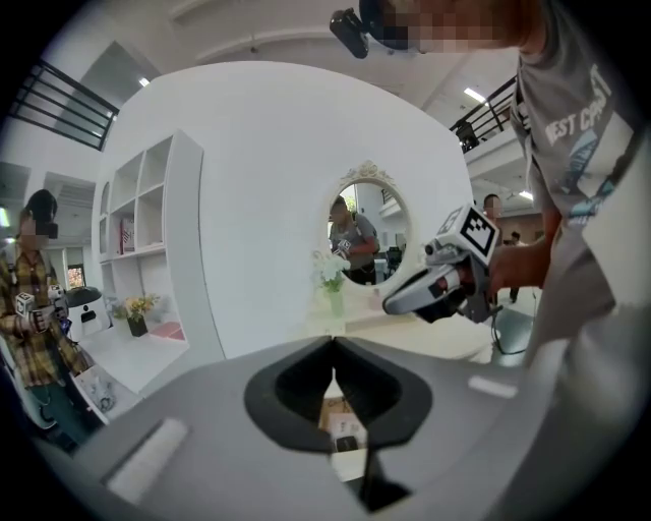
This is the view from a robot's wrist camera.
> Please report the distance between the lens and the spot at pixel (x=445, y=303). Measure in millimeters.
Approximately 205 mm.
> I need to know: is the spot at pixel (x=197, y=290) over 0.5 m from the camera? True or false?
true
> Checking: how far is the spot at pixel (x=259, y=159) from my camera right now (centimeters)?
Looks like 73.4 cm.
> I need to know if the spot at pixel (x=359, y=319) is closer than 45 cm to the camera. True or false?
false
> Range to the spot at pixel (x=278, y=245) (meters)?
Depth: 0.782 m.
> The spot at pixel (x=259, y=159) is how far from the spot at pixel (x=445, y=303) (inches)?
Roughly 39.7 in.
